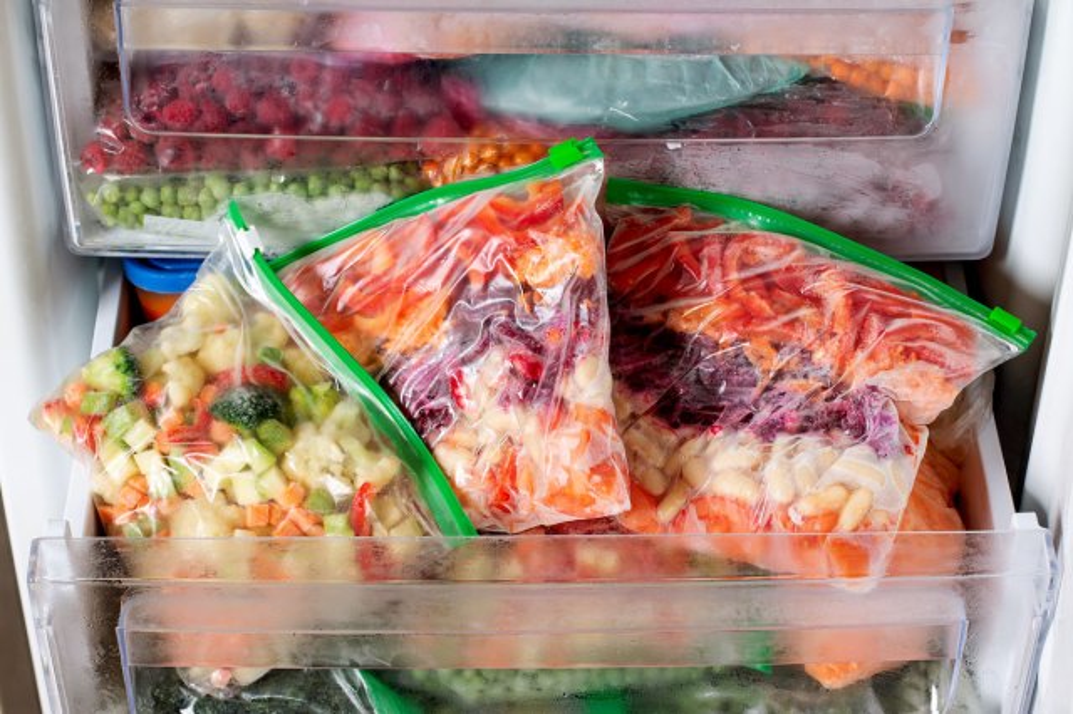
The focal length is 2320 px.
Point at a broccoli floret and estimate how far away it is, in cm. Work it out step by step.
Pixel: (248, 406)
Edge pixels: (208, 409), (282, 403)
Apparent size = sqrt((282 - 208)^2 + (409 - 403)^2) = 74 px
Physical size: about 3.2 cm
Distance = focal length * physical size / apparent size = 2320 * 3.2 / 74 = 100.3 cm
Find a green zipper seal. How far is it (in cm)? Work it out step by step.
Pixel: (825, 242)
Edge pixels: (614, 178), (1033, 332)
Apparent size = sqrt((1033 - 614)^2 + (332 - 178)^2) = 446 px
Physical size: about 21.1 cm
Distance = focal length * physical size / apparent size = 2320 * 21.1 / 446 = 109.8 cm
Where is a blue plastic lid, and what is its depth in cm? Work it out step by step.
Pixel: (161, 274)
Edge pixels: (123, 270), (196, 275)
Apparent size = sqrt((196 - 123)^2 + (275 - 270)^2) = 73 px
Physical size: about 3.6 cm
Distance = focal length * physical size / apparent size = 2320 * 3.6 / 73 = 114.4 cm
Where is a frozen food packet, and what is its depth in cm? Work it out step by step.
Pixel: (243, 431)
Edge pixels: (62, 384), (451, 491)
Apparent size = sqrt((451 - 62)^2 + (491 - 384)^2) = 403 px
Physical size: about 17.8 cm
Distance = focal length * physical size / apparent size = 2320 * 17.8 / 403 = 102.5 cm
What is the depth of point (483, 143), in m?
1.074
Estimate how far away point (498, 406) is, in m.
1.028
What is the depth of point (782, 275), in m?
1.084
